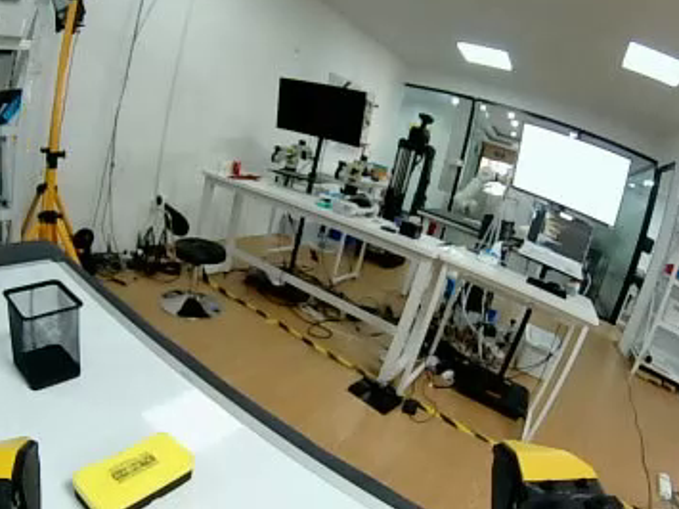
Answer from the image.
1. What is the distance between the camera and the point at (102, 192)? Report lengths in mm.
2373 millimetres.
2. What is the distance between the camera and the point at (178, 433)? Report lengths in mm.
365 millimetres.
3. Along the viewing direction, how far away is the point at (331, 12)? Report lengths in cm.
385 centimetres.
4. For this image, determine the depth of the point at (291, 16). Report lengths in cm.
337 centimetres.
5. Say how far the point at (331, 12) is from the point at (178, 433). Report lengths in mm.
4487 millimetres.
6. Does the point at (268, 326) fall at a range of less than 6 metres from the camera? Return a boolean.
True
